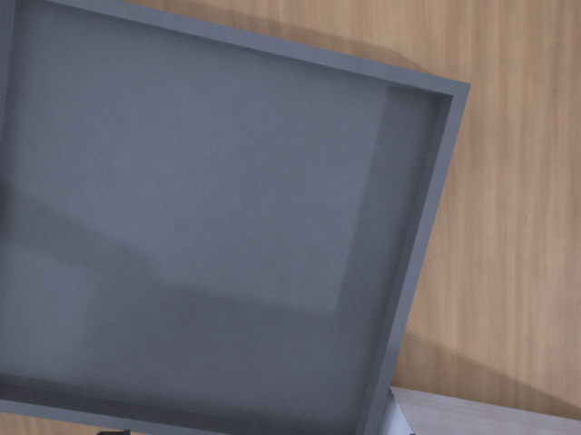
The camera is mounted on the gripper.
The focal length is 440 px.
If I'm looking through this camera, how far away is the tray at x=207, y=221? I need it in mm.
about 167mm
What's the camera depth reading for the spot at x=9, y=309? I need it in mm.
about 168mm
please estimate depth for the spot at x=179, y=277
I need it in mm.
about 170mm
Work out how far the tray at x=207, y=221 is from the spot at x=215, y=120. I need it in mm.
about 38mm
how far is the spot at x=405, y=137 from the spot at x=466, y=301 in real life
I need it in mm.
about 73mm
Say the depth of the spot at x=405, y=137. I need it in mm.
about 165mm
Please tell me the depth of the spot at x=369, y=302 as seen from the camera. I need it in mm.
about 176mm
